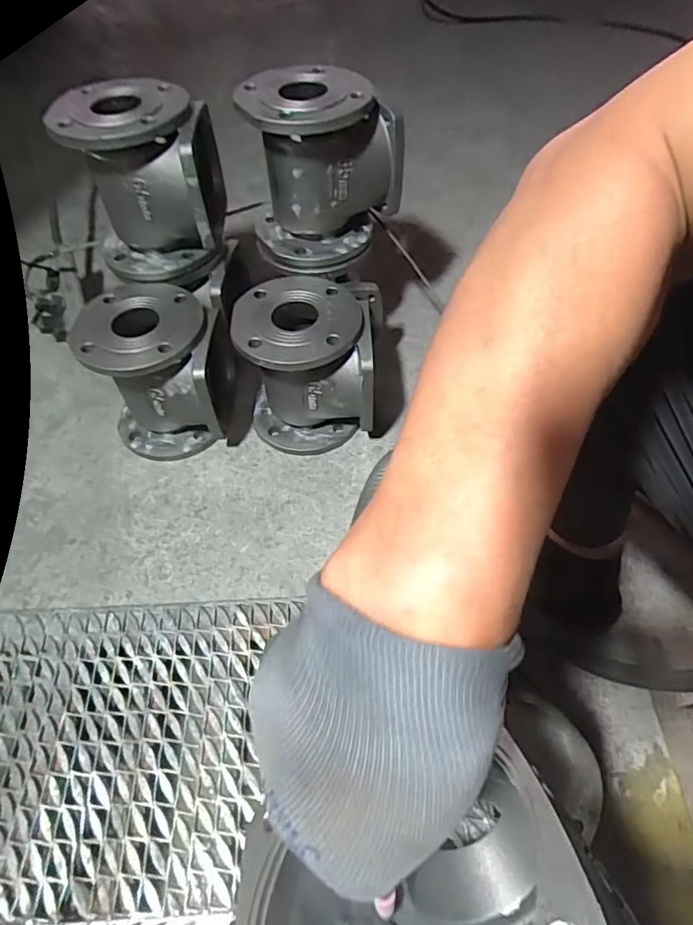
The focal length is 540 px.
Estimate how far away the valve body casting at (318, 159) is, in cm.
74.6
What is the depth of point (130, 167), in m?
0.68
